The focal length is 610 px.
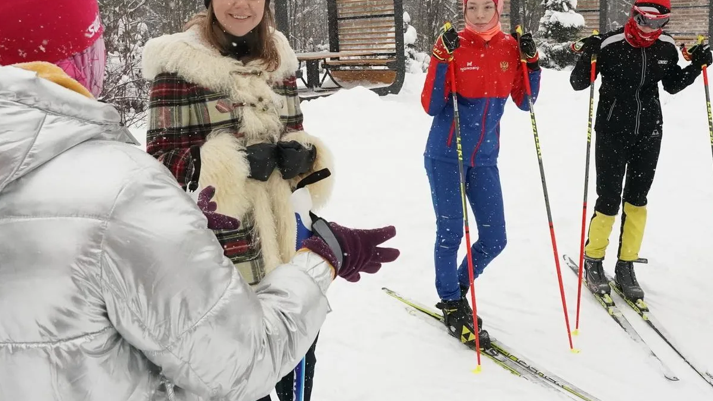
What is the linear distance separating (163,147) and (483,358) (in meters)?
2.22

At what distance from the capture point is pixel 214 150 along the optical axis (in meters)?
2.02

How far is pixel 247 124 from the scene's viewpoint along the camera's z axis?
6.99 feet

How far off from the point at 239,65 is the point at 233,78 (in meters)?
0.05

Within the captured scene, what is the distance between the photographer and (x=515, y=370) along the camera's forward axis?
3333mm

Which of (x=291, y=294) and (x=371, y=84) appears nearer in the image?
(x=291, y=294)

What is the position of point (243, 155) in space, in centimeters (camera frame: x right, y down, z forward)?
(-38, -15, 206)

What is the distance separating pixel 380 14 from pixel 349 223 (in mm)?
7155

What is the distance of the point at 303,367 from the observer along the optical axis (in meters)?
2.18

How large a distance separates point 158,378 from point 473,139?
2.61 meters

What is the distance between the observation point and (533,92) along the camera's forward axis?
11.6ft

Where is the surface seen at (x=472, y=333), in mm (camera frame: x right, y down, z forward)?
(661, 759, 3550)

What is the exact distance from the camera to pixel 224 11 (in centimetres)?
212

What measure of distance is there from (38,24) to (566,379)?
3017 mm

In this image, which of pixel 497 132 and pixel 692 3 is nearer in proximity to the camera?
pixel 497 132

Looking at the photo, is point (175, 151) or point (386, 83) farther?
point (386, 83)

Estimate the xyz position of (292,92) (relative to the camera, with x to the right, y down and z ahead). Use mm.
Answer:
(-247, -417, 2320)

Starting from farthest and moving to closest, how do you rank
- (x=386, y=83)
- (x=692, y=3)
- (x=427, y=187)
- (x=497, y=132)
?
(x=692, y=3) > (x=386, y=83) > (x=427, y=187) > (x=497, y=132)

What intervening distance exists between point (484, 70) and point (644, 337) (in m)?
1.81

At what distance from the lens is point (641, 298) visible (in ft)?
12.9

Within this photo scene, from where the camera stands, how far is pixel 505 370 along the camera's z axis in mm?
3354

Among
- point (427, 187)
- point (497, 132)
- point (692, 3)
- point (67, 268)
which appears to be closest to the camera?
point (67, 268)

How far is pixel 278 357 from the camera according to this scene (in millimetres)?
1125
